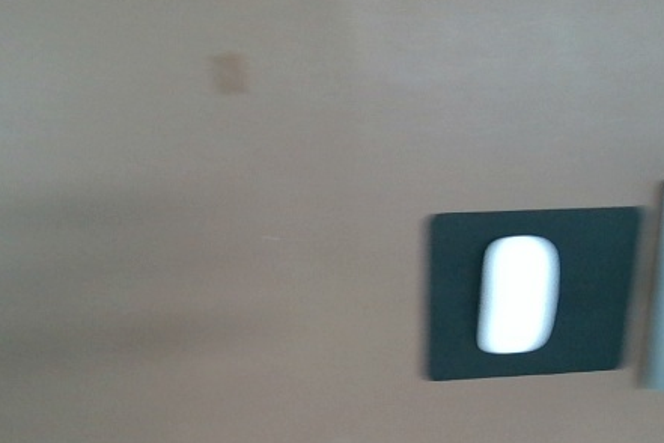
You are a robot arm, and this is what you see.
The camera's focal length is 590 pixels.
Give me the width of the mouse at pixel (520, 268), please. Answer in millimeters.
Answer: 76 mm
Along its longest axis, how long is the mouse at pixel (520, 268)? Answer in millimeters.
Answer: 114 mm
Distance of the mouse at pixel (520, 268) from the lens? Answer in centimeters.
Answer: 53.7 cm
